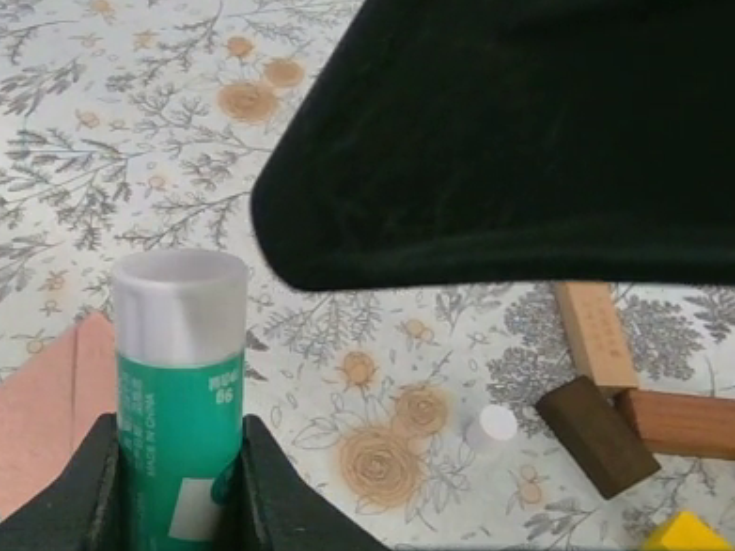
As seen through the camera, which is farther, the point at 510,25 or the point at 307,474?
the point at 307,474

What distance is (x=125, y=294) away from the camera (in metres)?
0.107

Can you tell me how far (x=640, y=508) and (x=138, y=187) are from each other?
32.8 centimetres

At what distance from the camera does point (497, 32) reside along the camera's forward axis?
7.4cm

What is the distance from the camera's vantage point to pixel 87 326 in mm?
412

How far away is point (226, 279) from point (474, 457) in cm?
34.2

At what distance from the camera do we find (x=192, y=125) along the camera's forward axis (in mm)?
521

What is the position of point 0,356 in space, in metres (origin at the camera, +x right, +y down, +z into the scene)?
(-0.190, 0.042, 0.393)

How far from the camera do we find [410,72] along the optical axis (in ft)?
0.254

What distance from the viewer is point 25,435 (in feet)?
1.213

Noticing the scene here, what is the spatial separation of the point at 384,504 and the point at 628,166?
1.148ft

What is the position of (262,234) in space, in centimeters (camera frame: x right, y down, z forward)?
(-1.2, -0.4, 8.7)

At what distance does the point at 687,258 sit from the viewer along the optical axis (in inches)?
2.89

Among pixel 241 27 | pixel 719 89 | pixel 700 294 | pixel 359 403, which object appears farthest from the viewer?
pixel 241 27

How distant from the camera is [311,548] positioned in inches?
3.32

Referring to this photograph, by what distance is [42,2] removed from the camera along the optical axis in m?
0.559

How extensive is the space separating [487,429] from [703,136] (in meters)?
0.360

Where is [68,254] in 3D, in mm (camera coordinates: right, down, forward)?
(-170, -12, 440)

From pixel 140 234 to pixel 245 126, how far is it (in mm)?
115

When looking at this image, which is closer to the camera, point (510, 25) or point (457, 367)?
point (510, 25)

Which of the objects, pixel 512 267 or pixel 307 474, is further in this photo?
pixel 307 474

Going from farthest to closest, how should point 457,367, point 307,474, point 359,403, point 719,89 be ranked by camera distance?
point 457,367, point 359,403, point 307,474, point 719,89

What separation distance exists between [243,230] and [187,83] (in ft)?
0.428
